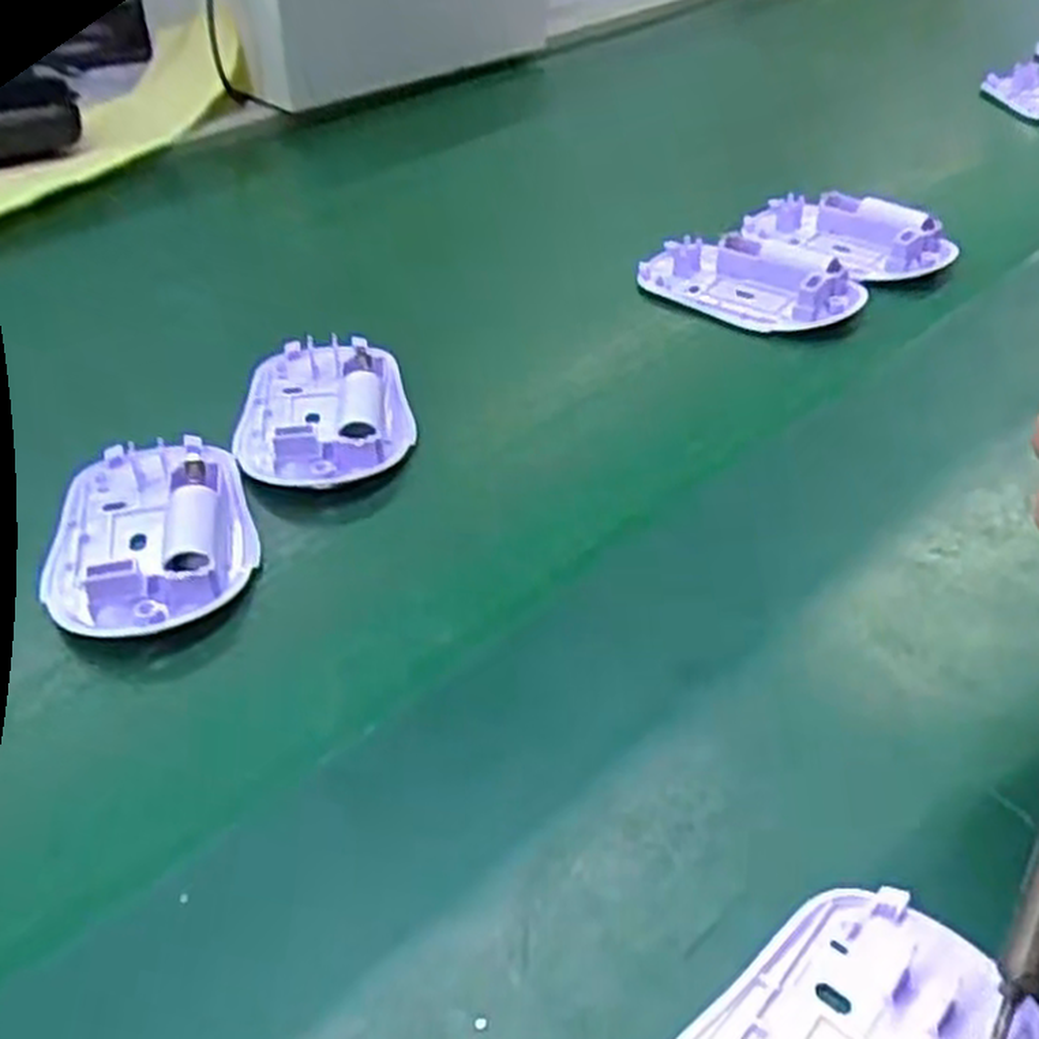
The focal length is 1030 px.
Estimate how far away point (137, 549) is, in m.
0.31
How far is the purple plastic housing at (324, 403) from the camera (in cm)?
36.8
